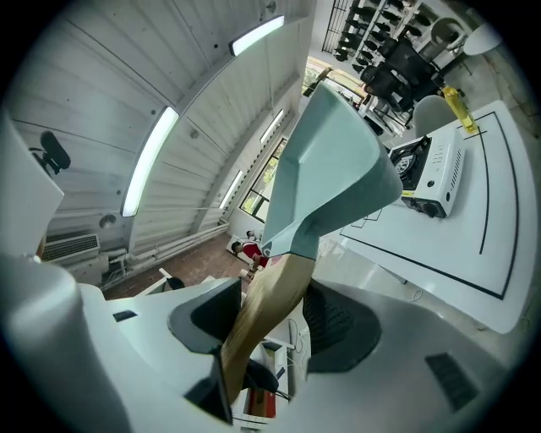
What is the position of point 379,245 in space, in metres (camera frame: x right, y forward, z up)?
(0.395, 0.383, -0.106)

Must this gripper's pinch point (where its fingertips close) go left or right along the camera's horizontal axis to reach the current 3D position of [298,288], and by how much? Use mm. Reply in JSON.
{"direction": "right", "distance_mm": 23}

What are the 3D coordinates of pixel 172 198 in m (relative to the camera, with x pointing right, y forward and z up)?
(-1.829, 2.034, 0.345)

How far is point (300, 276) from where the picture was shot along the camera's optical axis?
0.237 ft

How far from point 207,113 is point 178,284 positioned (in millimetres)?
2458

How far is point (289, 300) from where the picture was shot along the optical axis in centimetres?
6.7

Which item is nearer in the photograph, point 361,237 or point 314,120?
point 314,120

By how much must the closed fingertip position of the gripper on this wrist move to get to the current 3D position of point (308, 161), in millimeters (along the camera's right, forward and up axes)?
(63, 75, 138)

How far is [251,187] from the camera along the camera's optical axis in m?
4.557

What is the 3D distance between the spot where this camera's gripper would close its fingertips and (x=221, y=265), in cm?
358.8

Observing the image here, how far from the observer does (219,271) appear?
291.6 centimetres

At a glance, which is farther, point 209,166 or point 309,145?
point 209,166

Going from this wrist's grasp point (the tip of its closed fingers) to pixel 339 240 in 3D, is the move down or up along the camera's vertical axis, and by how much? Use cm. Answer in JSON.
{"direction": "down", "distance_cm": 8.0}

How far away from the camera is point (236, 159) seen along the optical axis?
304.7 centimetres

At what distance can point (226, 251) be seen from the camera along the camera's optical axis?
154.45 inches

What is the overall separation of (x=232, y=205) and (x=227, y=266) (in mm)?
2228

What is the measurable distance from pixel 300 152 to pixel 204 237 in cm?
397.2

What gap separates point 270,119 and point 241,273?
448.1 centimetres

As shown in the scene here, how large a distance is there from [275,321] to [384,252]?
47.8 centimetres

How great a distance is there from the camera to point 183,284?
1.215 metres

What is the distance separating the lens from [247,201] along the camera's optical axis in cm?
461.2

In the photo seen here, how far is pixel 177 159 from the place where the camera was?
1670 millimetres

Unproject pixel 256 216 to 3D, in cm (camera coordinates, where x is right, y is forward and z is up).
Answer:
(-54.1, 468.4, -0.5)

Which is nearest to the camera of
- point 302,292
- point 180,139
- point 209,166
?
point 302,292

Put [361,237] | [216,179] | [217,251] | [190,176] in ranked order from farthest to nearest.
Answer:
[217,251] → [216,179] → [190,176] → [361,237]

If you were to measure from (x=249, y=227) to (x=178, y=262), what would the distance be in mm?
2733

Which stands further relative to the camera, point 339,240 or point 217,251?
point 217,251
